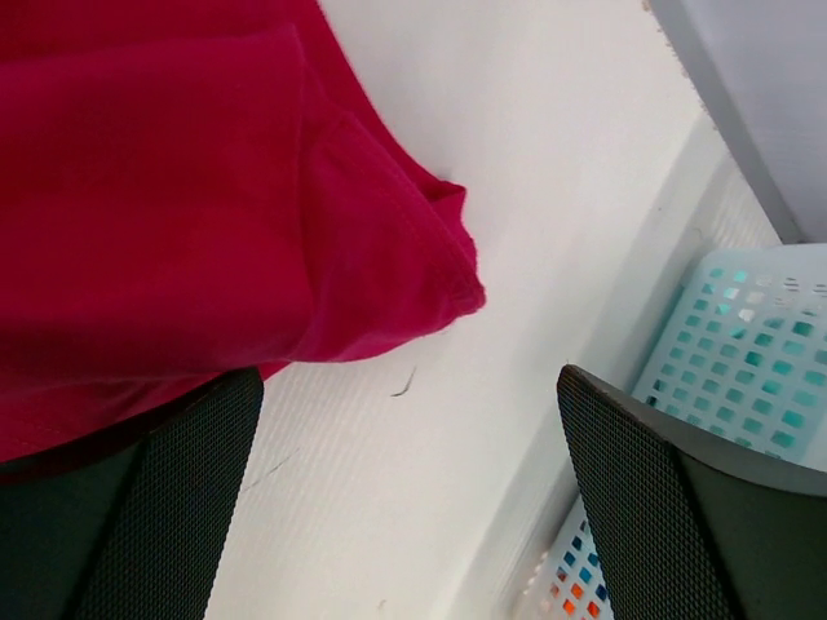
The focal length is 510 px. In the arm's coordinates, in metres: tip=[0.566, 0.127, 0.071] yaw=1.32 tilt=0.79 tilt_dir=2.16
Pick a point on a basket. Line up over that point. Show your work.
Basket: pixel (737, 349)
Spot straight below the gripper: (364, 343)
Error right in the image ~ 0.198 m
Error up in the image ~ -0.034 m
Image right, in the arm's axes = (cos(yaw), sin(yaw)) = (cos(1.32), sin(1.32)) = (0.248, 0.969)
Image up, in the arm's axes = (-sin(yaw), cos(yaw)) = (-0.969, 0.248)
Move = error right * image right + error up * image up = 0.198 * (0.248, 0.969) + (-0.034) * (-0.969, 0.248) = (0.082, 0.183) m
Goal = tip + move = (0.566, 0.127) + (0.082, 0.183) = (0.648, 0.310) m
Distance to move = sqrt(0.082**2 + 0.183**2) = 0.201 m
Already lined up (within 0.02 m)? 0.201 >= 0.02, so no
